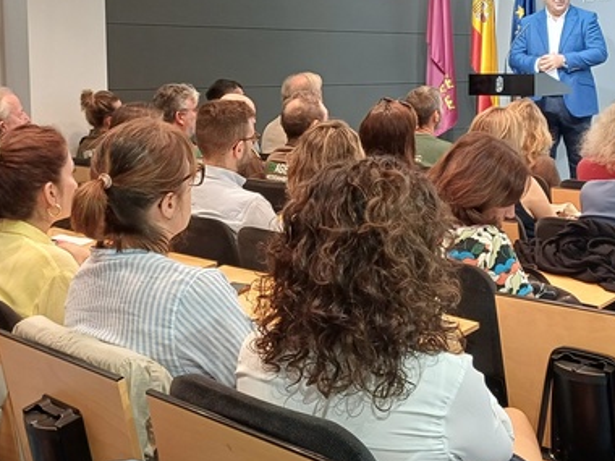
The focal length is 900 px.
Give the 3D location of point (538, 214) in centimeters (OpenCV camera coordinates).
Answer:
(89, -6, 353)

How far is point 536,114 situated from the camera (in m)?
4.28

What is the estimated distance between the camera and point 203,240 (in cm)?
344

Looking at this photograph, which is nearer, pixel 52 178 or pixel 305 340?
pixel 305 340

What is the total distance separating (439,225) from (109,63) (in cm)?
532

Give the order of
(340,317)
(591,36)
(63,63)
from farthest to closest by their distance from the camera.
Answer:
1. (591,36)
2. (63,63)
3. (340,317)

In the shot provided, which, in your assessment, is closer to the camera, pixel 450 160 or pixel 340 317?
pixel 340 317

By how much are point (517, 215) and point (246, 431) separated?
2273 millimetres

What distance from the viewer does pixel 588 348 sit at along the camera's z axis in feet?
6.81

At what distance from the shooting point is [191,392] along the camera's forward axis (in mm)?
1565

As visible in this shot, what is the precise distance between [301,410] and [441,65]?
23.8ft

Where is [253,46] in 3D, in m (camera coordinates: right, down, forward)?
(-0.45, -1.51, 7.36)

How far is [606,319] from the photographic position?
202cm

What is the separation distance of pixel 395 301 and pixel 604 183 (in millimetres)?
2151

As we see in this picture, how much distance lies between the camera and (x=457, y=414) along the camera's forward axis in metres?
1.50

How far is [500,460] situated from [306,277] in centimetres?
45

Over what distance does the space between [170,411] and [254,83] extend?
20.0 ft

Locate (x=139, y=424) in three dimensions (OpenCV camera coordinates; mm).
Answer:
(-314, 364, 1676)

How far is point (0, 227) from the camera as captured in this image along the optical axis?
2383mm

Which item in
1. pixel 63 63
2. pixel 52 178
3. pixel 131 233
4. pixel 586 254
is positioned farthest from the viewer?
pixel 63 63

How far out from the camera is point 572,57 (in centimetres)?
736

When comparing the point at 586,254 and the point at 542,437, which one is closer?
the point at 542,437

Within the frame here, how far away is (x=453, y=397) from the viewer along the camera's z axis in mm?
1501
